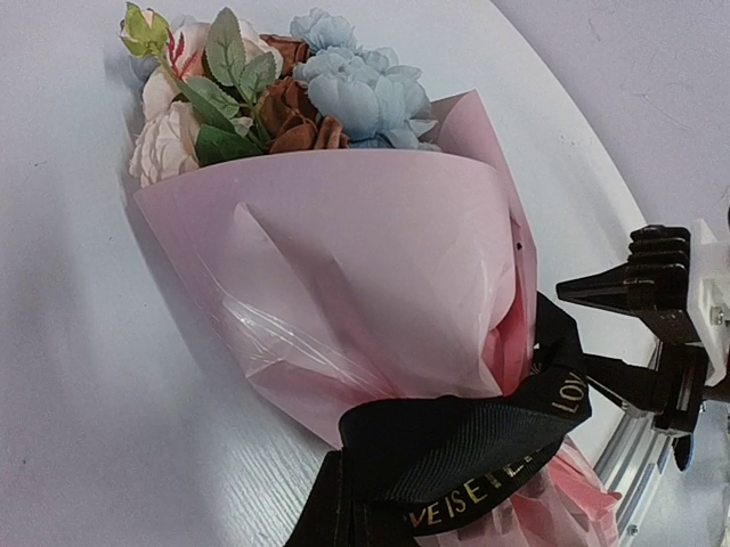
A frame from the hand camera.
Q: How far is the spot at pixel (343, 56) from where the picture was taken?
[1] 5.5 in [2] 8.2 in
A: [2] 8.2 in
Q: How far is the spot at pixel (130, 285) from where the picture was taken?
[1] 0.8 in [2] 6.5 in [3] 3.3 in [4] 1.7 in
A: [2] 6.5 in
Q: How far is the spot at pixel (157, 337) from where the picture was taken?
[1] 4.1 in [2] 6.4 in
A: [2] 6.4 in
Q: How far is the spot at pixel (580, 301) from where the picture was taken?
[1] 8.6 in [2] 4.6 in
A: [1] 8.6 in
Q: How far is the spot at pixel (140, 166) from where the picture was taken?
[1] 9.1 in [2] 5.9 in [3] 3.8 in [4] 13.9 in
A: [2] 5.9 in
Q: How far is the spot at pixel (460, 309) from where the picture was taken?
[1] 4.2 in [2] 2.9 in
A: [1] 4.2 in
